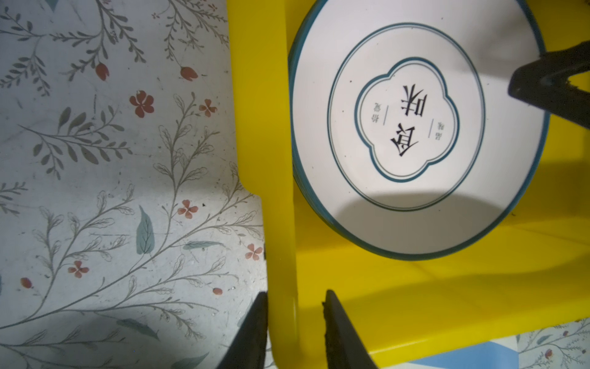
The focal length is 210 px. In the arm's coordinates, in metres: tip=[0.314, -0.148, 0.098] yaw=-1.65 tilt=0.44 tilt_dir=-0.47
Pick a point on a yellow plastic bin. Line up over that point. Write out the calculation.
Yellow plastic bin: at (511, 286)
Where the gripper would land: (293, 304)
Gap right in the picture ≈ 0.130 m
Gap up in the picture ≈ -0.007 m (measured parallel to the ground, though from here the point appears above the landing spot)
Picture right, in the arm's axes = (cos(yaw), sin(yaw)) = (cos(-1.65), sin(-1.65)) = (-0.079, -0.997)
Picture up, in the arm's axes = (-sin(yaw), cos(yaw)) = (0.997, -0.079)
Move = gap right × picture right + gap up × picture up = 0.130 × (-0.079, -0.997) + (-0.007) × (0.997, -0.079) = (-0.017, -0.129) m
Target = tip + move = (0.314, -0.148) + (-0.017, -0.129) = (0.297, -0.277) m
Distance to move = √((-0.017)² + (-0.129)²) = 0.130 m
Lined up to begin with (within 0.02 m)? 0.130 ≥ 0.02, so no
